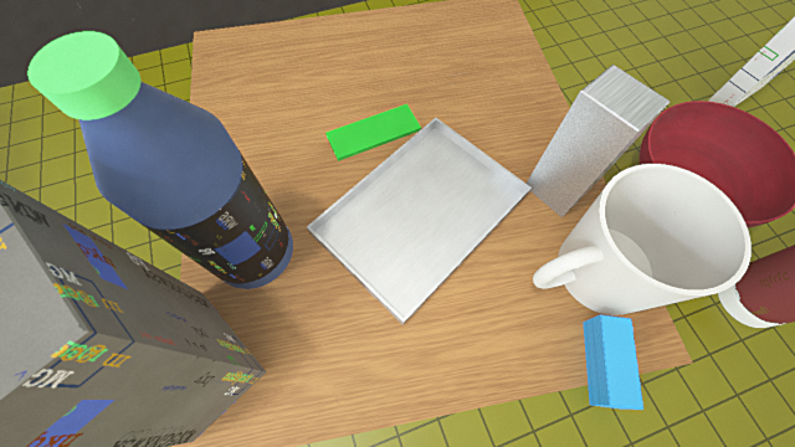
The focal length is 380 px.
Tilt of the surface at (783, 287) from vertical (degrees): 0
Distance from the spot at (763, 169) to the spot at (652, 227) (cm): 11.7
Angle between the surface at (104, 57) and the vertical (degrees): 90
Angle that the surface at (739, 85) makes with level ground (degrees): 90
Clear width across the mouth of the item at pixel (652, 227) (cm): 7.7
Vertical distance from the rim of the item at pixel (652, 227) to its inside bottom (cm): 7.6
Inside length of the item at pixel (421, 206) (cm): 14.5
